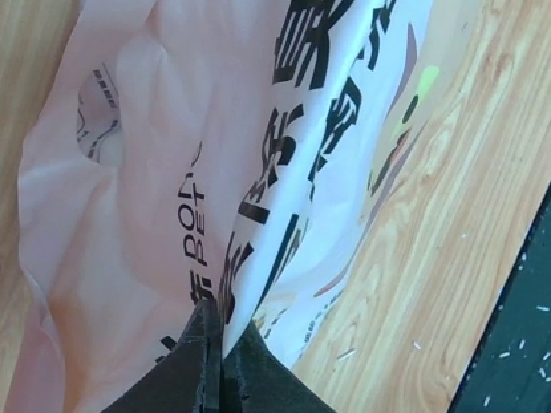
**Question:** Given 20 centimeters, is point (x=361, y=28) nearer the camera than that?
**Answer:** Yes

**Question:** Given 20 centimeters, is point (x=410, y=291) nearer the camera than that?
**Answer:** No

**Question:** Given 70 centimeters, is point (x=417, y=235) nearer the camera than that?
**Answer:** Yes

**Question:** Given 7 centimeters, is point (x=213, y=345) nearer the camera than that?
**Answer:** No

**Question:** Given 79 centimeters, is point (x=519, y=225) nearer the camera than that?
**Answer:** Yes

